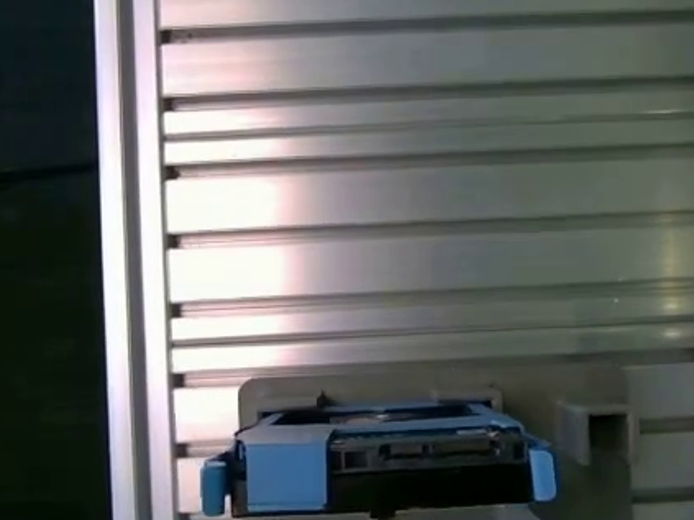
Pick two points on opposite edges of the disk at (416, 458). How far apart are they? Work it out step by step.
True size ≈ 11.2 cm
Opposite edges: (203, 466), (555, 454)
Apparent size = √((555 − 203)² + (466 − 454)²) = 352 px
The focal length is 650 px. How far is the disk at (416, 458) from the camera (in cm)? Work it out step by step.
Distance = focal length × true size / apparent size = 650 × 11.2 / 352 = 20.7 cm
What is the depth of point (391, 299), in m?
0.37
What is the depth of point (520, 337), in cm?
37.2
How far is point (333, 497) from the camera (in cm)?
21.4
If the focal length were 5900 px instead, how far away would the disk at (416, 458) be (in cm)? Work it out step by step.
Distance = focal length × true size / apparent size = 5900 × 11.2 / 352 = 187.7 cm
